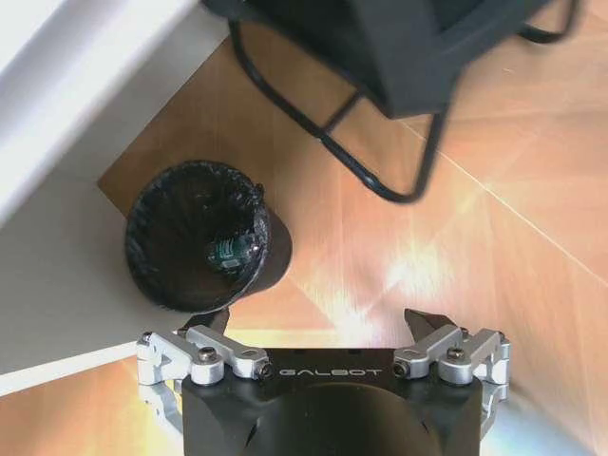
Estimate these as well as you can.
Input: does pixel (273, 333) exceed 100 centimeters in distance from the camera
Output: no
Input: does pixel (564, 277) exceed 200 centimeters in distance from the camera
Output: no
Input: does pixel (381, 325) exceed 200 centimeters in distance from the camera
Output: no
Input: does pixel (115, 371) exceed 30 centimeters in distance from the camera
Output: yes
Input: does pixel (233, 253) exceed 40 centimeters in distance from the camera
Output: yes
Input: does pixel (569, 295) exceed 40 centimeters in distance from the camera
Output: yes
